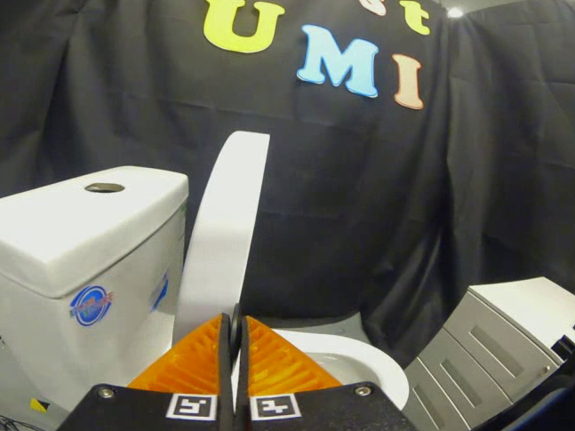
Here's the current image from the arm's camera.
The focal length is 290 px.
Query: Range to point x=115, y=265?
Result: About 20.7 cm from the camera.
Query: Where along the depth axis is point x=411, y=187, counting from the camera?
Result: It's 118.5 cm away.
Query: Distance of point x=394, y=33 from the lens?
Result: Depth: 106.7 cm.
Query: Checking: how far is point x=401, y=76 from my camera right now?
Result: Around 109.1 cm.
Query: What's the depth to point x=113, y=326?
Result: Point x=113, y=326 sits about 21.1 cm away.
Query: Which of these two is further from the camera: point x=323, y=407, point x=434, y=163?
Result: Point x=434, y=163.
